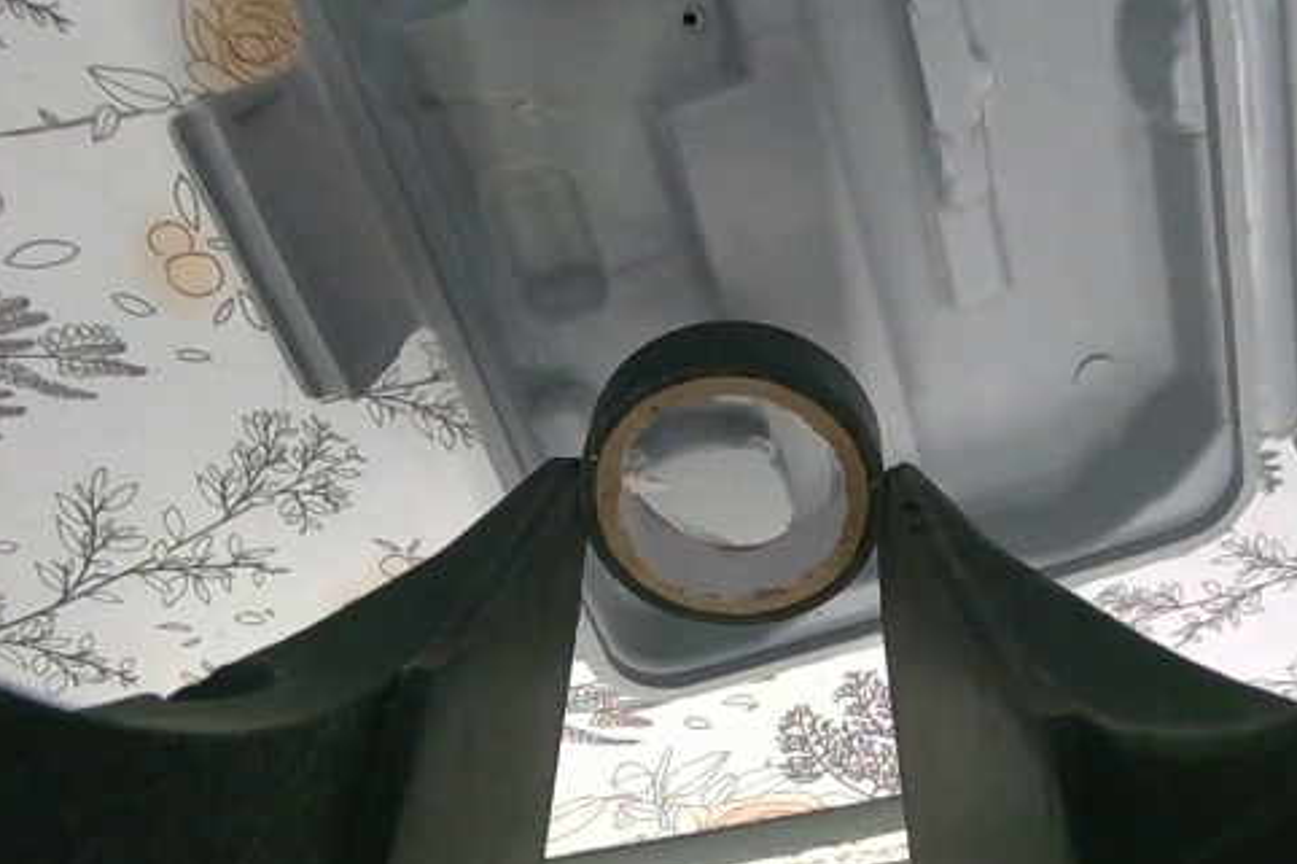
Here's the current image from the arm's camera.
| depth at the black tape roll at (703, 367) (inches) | 5 |
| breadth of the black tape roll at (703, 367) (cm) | 4 |
